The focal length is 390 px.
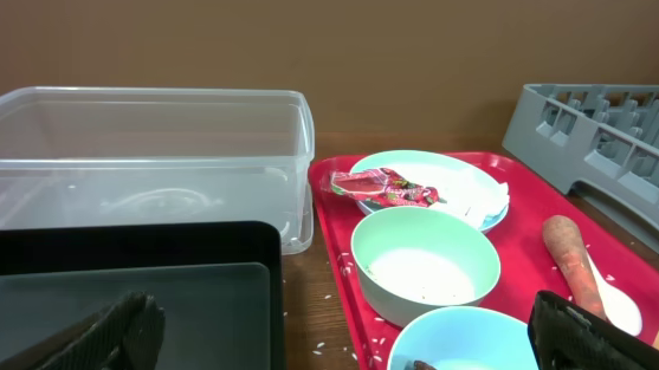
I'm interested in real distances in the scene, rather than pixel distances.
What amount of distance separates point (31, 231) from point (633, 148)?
22.94 inches

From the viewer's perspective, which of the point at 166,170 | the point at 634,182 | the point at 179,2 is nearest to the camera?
the point at 166,170

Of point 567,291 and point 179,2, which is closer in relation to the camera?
point 567,291

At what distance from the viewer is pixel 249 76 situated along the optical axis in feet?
1.859

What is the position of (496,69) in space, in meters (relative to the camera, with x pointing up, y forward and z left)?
(0.189, 0.607, -0.272)

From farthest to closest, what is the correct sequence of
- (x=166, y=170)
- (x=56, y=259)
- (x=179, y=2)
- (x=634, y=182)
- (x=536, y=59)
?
(x=536, y=59), (x=179, y=2), (x=634, y=182), (x=56, y=259), (x=166, y=170)

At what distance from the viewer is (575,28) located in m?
0.587

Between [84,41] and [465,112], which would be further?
[465,112]

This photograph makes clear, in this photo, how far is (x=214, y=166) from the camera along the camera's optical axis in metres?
0.308

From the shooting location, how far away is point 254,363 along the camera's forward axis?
271 mm

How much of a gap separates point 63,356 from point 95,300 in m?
0.289

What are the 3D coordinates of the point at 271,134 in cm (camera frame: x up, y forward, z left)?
(6.5, 49.0, 7.3)

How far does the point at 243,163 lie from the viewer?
1.015ft

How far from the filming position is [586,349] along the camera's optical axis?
0.071m

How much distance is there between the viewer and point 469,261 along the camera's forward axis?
0.338 m

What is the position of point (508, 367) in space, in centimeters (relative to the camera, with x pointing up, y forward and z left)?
(-12.2, 25.2, -11.9)

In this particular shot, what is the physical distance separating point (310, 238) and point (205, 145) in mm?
202

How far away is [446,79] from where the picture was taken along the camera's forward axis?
0.606m

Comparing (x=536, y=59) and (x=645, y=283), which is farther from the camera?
(x=536, y=59)

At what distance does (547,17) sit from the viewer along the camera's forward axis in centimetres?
57.2

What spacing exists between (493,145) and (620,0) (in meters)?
0.299

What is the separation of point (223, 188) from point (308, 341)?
0.457 ft

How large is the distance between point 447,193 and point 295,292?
23.7 centimetres
